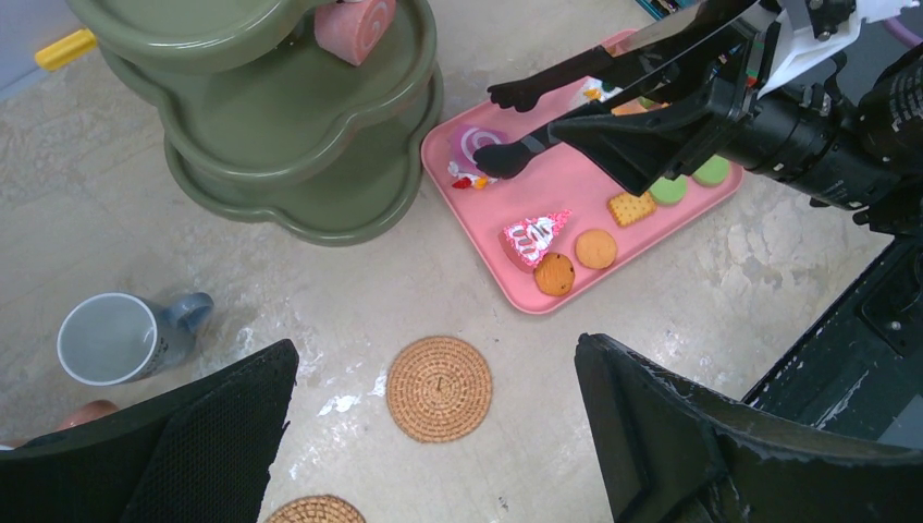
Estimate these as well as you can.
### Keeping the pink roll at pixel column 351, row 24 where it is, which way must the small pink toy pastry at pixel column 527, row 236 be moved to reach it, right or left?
Left.

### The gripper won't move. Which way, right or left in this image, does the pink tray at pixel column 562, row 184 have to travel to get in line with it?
Left.

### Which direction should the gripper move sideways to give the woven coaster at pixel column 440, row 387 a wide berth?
Right.

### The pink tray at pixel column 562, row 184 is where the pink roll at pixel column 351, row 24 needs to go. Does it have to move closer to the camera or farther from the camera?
Farther.

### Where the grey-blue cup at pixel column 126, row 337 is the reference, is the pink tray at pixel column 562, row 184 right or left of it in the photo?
Right.

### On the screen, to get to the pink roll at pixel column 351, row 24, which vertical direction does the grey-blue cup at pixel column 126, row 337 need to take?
Up.

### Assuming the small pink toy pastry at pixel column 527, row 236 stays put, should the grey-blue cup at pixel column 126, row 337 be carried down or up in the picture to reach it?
Up.

